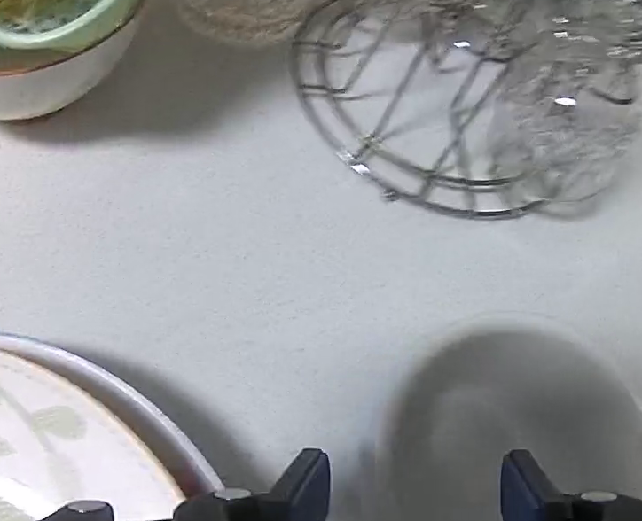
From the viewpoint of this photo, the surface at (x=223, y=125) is 12.3 inches away.
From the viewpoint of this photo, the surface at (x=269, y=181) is 11.9 inches away.
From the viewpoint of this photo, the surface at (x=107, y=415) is 7.2 inches away.
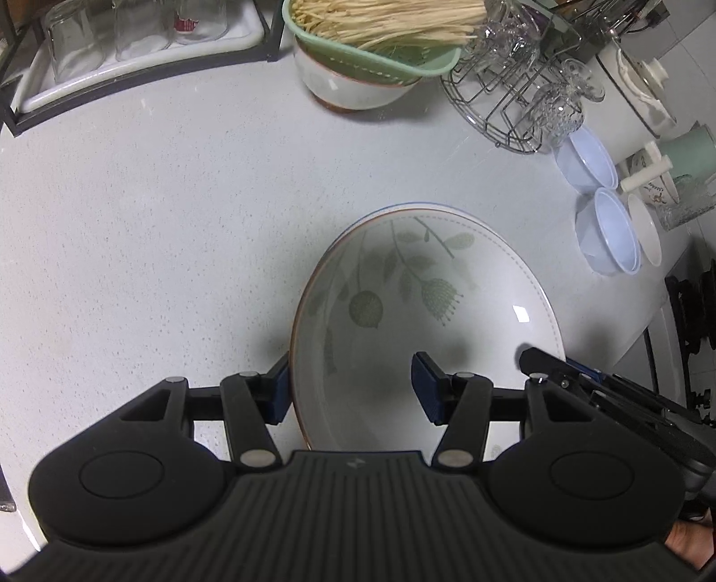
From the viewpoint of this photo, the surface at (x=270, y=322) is 8.3 inches away.
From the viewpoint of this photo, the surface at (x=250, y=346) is 8.0 inches away.
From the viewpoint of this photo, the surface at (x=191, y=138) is 9.0 inches away.
